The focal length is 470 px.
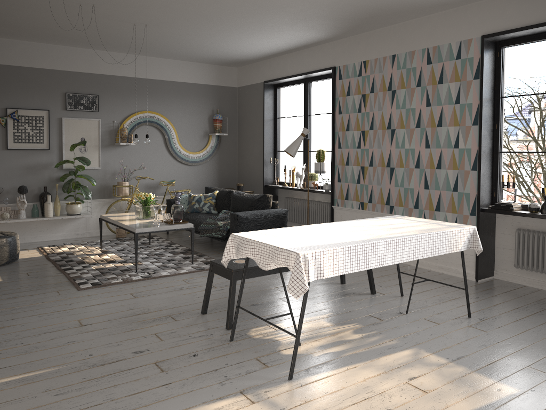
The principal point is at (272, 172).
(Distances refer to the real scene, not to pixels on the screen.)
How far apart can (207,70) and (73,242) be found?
3.80 metres

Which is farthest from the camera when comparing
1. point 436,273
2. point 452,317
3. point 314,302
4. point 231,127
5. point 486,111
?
point 231,127

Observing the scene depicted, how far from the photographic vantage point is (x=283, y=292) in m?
4.64

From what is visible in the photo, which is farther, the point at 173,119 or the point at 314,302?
the point at 173,119

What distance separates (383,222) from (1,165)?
224 inches

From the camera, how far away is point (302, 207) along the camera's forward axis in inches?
311

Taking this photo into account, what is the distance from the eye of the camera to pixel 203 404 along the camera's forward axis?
8.49 feet

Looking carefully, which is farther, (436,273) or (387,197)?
(387,197)

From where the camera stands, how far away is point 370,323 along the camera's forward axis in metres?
3.83

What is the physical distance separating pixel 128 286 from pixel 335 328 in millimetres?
2270

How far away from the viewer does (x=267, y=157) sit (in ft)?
27.6

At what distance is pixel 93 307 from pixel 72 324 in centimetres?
44

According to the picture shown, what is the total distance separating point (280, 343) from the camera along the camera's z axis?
135 inches

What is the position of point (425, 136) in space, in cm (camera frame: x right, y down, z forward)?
(182, -43, 562)

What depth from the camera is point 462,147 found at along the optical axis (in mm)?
5233

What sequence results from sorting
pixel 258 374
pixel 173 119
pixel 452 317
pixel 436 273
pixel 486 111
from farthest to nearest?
1. pixel 173 119
2. pixel 436 273
3. pixel 486 111
4. pixel 452 317
5. pixel 258 374

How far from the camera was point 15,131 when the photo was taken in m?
6.94

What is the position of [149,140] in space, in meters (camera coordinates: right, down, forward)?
(-1.60, -0.42, 6.08)

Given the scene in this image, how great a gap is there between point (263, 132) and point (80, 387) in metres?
6.00

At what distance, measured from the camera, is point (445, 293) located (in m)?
4.66

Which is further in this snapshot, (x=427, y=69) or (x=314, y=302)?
(x=427, y=69)

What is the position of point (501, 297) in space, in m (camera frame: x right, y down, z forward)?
(2.20, 1.20, 4.55)

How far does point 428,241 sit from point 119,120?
19.2ft
